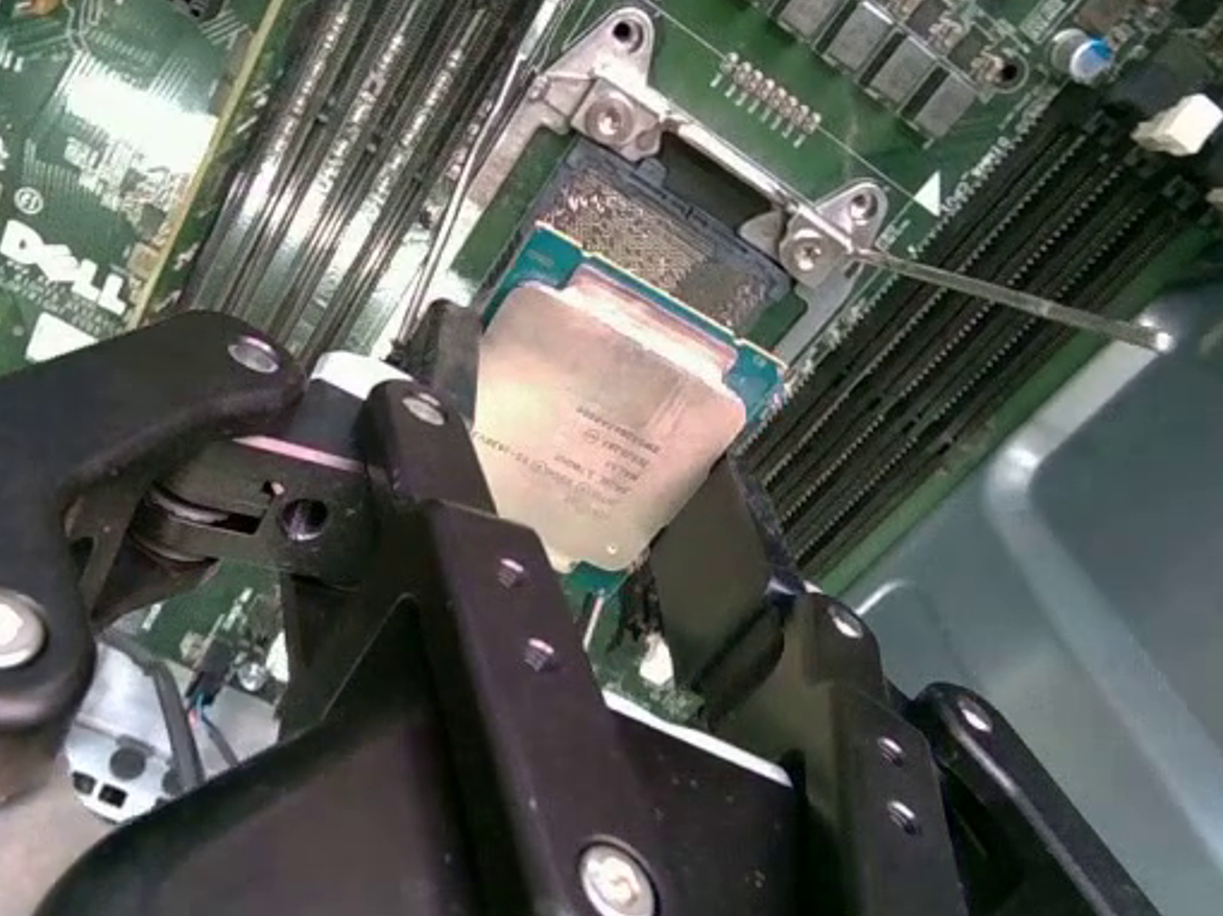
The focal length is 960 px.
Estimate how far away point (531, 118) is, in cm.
17.6
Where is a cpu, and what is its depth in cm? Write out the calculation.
Location: (600, 428)
Edge pixels: (480, 337), (702, 480)
Span in pixels = √((702 - 480)² + (480 - 337)²) = 264 px
True span ≈ 4.2 cm
Depth = focal length · true span / span in pixels = 960 · 4.2 / 264 = 15.3 cm
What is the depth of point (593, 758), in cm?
7.1
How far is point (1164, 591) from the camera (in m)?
0.165
